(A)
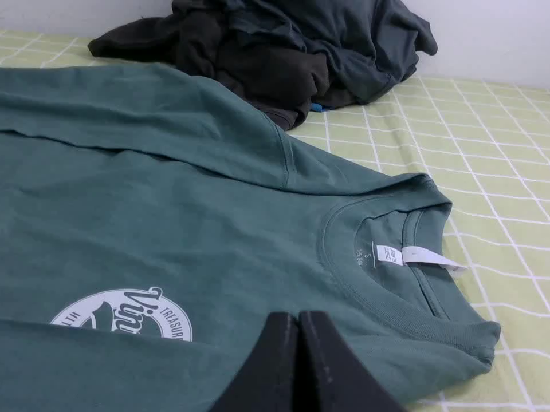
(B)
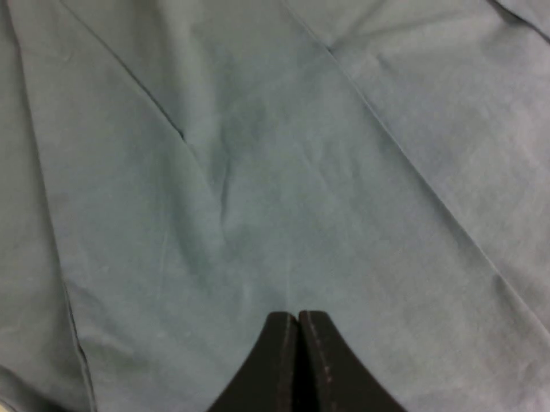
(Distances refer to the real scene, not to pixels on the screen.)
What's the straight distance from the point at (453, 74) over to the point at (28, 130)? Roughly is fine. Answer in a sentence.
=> distance from the point at (453, 74) to the point at (28, 130) is roughly 24 centimeters
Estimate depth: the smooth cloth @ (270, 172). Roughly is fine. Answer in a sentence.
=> The smooth cloth @ (270, 172) lies at roughly 28 centimeters from the camera.
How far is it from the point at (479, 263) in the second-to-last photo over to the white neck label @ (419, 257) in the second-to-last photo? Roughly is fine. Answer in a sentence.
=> The real-world distance between the point at (479, 263) in the second-to-last photo and the white neck label @ (419, 257) in the second-to-last photo is approximately 5 centimeters.
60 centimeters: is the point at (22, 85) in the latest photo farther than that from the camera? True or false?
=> false
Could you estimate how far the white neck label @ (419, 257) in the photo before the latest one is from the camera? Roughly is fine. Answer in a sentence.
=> The camera sees the white neck label @ (419, 257) in the photo before the latest one at a depth of 38 centimeters.
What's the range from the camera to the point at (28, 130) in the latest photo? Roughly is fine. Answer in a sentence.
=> From the lens, the point at (28, 130) in the latest photo is about 28 centimeters away.
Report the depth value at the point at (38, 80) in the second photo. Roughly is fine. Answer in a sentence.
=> Relative to the camera, the point at (38, 80) in the second photo sits at a depth of 28 centimeters.
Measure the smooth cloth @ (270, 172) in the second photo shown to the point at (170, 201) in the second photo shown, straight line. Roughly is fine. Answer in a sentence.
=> The vector from the smooth cloth @ (270, 172) in the second photo shown to the point at (170, 201) in the second photo shown has a length of 5 centimeters.
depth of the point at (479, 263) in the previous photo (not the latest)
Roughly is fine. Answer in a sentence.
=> The point at (479, 263) in the previous photo (not the latest) sits 39 centimeters from the camera.
